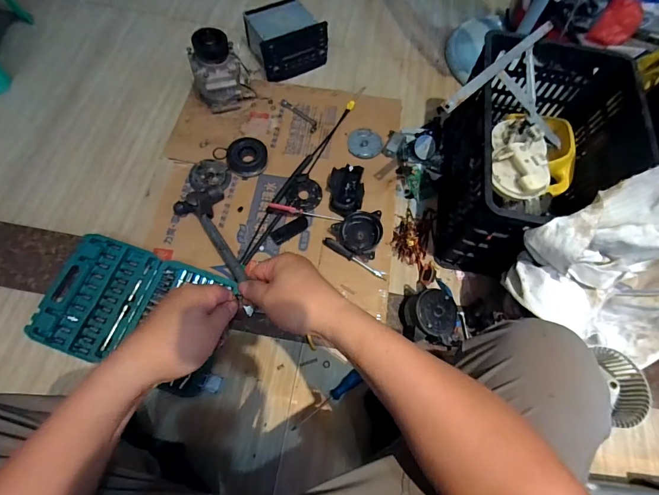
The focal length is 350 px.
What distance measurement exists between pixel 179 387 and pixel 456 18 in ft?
4.80

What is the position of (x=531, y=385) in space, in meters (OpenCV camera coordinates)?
(0.191, 0.130, 0.331)

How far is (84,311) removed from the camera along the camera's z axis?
76.5 centimetres

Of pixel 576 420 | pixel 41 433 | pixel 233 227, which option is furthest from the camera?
pixel 233 227

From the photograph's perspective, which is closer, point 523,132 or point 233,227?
point 523,132

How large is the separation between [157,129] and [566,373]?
3.618 feet

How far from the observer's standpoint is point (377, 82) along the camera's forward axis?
112.8cm

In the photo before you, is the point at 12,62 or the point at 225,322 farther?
the point at 12,62

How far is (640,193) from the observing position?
2.152 feet

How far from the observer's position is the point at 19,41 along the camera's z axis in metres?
1.20

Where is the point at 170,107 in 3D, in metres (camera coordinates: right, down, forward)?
(-0.482, -0.422, 1.057)

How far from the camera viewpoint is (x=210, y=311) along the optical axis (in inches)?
12.97

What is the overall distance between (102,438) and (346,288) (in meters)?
0.60

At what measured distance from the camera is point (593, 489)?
24.89 inches

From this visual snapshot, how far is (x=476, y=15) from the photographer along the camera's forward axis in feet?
4.17

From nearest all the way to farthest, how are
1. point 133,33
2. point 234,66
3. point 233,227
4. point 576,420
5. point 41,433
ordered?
point 41,433 < point 576,420 < point 233,227 < point 234,66 < point 133,33

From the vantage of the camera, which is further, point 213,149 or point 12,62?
point 12,62

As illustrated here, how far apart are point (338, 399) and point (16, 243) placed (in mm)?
862

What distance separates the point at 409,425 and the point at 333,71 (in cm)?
111.4

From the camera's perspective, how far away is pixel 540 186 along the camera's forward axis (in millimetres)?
667

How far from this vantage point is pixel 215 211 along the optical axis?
0.89 meters

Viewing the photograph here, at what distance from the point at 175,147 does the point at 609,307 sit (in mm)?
1182

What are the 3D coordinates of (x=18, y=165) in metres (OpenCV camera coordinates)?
(-0.866, -0.228, 0.972)
